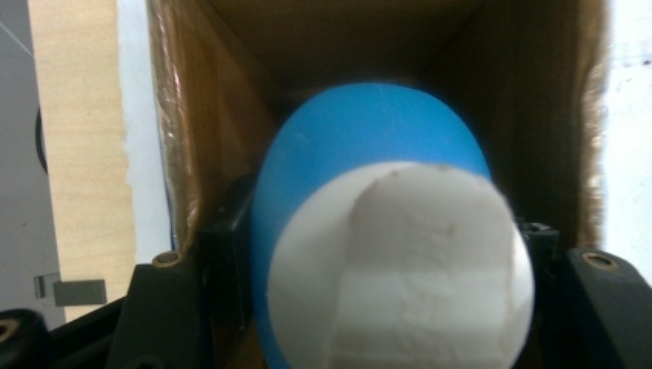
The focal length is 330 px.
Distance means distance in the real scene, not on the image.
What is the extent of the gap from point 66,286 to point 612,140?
0.44 meters

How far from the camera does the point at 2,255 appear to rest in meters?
0.94

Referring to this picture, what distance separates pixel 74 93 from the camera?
269 millimetres

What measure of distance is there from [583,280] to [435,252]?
0.104ft

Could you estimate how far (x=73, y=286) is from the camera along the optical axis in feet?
0.92

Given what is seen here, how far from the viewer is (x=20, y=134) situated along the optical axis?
2.901ft

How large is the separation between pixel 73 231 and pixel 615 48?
1.418 ft

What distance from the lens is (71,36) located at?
267 mm

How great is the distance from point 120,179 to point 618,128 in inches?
14.61

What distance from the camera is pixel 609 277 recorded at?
6.5cm

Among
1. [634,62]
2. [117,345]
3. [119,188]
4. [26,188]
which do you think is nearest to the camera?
[117,345]

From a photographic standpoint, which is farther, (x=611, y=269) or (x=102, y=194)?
(x=102, y=194)

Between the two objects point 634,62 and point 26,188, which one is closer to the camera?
point 634,62

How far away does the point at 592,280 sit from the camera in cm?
6.4

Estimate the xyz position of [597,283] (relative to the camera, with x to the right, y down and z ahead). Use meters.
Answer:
(0.052, 0.019, 0.063)

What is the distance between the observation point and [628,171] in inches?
8.95

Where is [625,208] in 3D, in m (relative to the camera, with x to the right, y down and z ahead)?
(0.206, 0.016, 0.229)

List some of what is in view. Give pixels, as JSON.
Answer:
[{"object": "blue rounded bottle", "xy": [362, 145]}]
